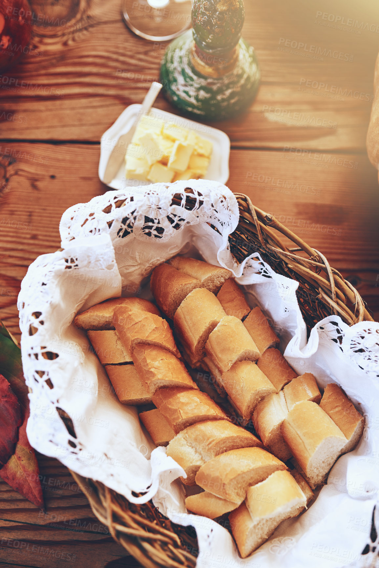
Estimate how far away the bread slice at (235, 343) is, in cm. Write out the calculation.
Edges: (225, 315), (254, 361)
Physical size ≈ 5.0 cm
Size in the image = √((254 − 225)² + (361 − 315)²) = 54 px
Focal length ≈ 980 px
Distance = focal length × physical size ÷ size in the image = 980 × 5.0 ÷ 54 = 90.7 cm
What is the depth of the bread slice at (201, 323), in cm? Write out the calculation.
Edges: (212, 292), (183, 346)
Physical size ≈ 5.8 cm
Size in the image = √((212 − 183)² + (346 − 292)²) = 61 px
Distance = focal length × physical size ÷ size in the image = 980 × 5.8 ÷ 61 = 93.2 cm
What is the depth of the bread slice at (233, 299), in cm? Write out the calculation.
Edges: (223, 283), (243, 319)
Physical size ≈ 4.0 cm
Size in the image = √((243 − 223)² + (319 − 283)²) = 41 px
Distance = focal length × physical size ÷ size in the image = 980 × 4.0 ÷ 41 = 95.6 cm
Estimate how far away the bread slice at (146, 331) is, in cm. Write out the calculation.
Edges: (116, 307), (180, 356)
Physical size ≈ 7.6 cm
Size in the image = √((180 − 116)² + (356 − 307)²) = 81 px
Distance = focal length × physical size ÷ size in the image = 980 × 7.6 ÷ 81 = 92.0 cm
